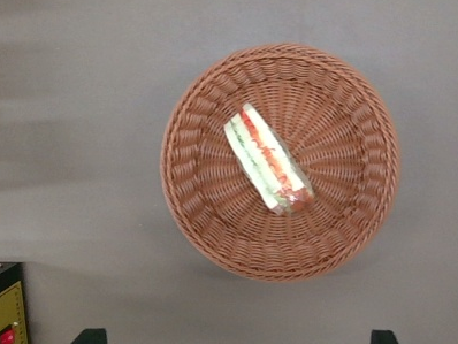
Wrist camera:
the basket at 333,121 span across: 11.5 inches
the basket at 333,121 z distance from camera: 22.9 inches
